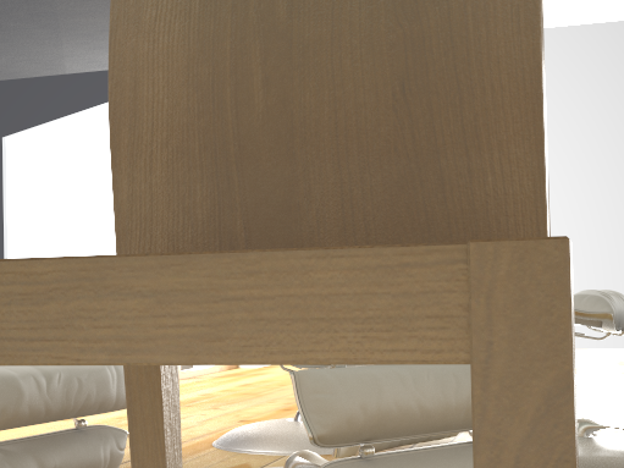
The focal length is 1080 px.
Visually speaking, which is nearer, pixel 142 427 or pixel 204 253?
pixel 204 253

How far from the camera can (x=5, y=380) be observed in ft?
6.64

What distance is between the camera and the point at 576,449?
17.5 inches

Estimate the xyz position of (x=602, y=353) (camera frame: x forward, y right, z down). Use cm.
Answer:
(757, 200, 83)

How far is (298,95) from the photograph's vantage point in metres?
0.87

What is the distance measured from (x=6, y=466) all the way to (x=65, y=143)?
2827 millimetres

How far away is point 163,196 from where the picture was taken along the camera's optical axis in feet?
2.94

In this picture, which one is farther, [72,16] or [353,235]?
[72,16]

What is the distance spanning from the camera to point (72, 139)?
4768 mm

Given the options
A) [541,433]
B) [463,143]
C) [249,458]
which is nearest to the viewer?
[541,433]

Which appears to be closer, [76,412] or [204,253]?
[204,253]

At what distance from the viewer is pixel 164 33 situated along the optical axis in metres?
0.90

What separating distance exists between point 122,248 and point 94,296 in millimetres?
427

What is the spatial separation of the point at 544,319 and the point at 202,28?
0.53m

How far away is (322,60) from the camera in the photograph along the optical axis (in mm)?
862

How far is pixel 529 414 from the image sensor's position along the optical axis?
0.43 metres

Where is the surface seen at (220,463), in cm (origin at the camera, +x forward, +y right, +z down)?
(275, -24, 59)

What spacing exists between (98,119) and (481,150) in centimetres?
437

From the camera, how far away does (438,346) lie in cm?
44

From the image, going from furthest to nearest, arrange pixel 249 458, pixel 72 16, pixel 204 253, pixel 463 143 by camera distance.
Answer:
pixel 72 16, pixel 249 458, pixel 463 143, pixel 204 253

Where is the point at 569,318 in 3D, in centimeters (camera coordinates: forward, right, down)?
(43, 10, 3)

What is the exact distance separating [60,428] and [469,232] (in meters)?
3.00

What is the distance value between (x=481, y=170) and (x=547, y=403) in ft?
1.37
